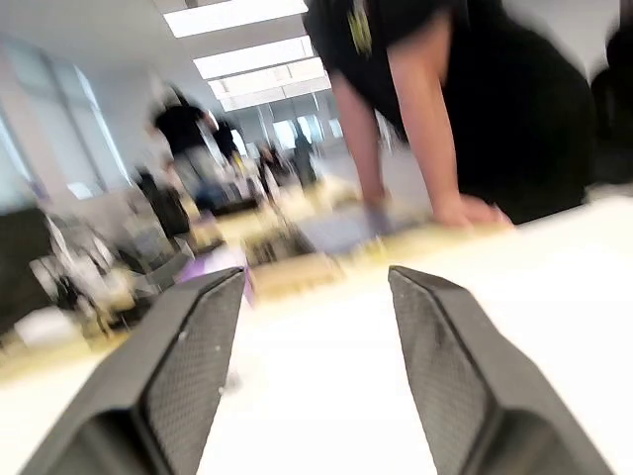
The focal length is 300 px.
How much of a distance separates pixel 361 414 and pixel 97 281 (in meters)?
0.589

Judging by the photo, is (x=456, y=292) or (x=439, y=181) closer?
(x=456, y=292)

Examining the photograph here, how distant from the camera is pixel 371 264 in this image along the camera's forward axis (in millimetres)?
509

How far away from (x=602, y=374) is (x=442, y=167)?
0.440 m

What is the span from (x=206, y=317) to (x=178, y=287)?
1.3 centimetres

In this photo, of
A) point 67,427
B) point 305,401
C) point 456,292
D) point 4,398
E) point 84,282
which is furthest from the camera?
point 84,282

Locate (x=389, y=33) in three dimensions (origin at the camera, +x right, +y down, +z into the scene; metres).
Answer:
(0.134, -0.408, 0.555)

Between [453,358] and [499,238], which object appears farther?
[499,238]

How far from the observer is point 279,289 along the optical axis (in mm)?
500

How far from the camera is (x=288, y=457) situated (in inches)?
8.92

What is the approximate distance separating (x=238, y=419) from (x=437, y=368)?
0.255m

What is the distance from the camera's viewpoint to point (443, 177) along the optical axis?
58.7 cm

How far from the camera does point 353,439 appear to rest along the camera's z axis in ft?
0.749

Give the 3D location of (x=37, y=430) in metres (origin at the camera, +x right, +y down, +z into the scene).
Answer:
(-0.291, 0.185, 0.306)

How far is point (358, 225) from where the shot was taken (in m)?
0.709

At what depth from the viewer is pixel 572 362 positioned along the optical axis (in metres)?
0.248

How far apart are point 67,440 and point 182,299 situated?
0.112ft

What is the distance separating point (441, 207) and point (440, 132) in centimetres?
14.2

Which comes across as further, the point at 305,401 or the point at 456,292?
the point at 305,401

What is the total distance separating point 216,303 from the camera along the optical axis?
79 mm

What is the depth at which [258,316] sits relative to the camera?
0.421 meters

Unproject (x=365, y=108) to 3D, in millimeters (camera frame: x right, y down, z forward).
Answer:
(128, -380, 783)

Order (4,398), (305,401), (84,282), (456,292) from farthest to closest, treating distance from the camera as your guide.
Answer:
(84,282)
(4,398)
(305,401)
(456,292)
